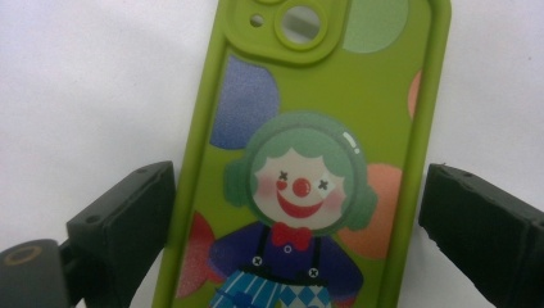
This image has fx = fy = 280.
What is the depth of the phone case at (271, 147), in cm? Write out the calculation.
Actual size ~ 7.5 cm
Endpoints: (190, 133), (421, 175)
Apparent size = sqrt((421 - 190)**2 + (175 - 133)**2) = 235 px
Depth = focal length * actual size / apparent size = 280 * 7.5 / 235 = 8.9 cm
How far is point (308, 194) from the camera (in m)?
0.089
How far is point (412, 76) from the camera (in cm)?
9.1
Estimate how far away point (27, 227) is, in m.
0.098
